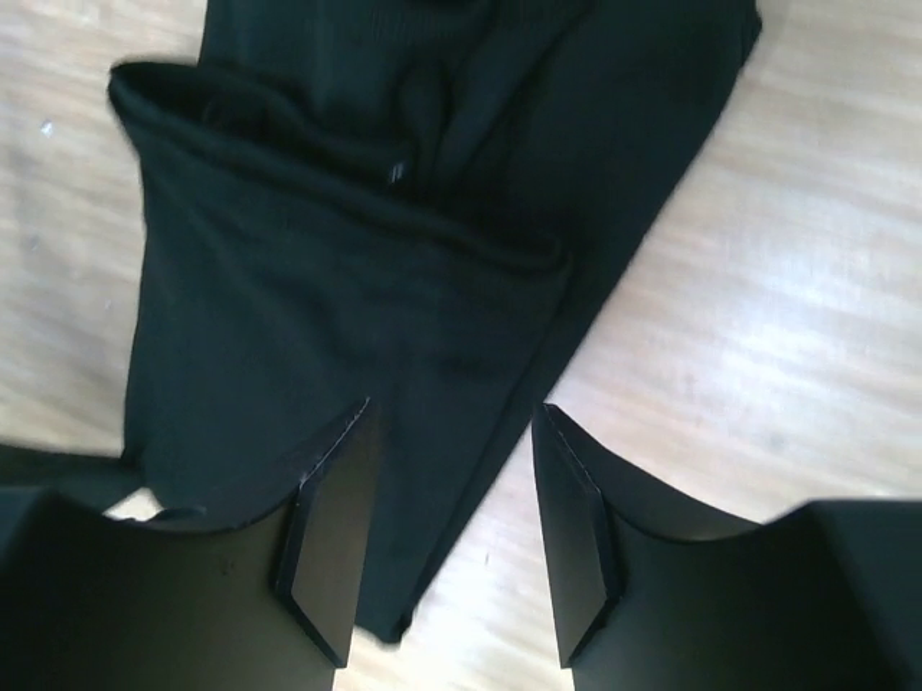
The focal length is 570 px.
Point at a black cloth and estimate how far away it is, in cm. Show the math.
Location: (405, 195)
Edges: (144, 62), (585, 331)
Apparent size = sqrt((585 - 144)**2 + (331 - 62)**2) = 517 px
Actual size ~ 18.8 cm
Depth = focal length * actual size / apparent size = 570 * 18.8 / 517 = 20.7 cm
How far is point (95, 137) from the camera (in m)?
0.228
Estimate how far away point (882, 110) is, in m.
0.152
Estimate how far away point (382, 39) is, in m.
0.178
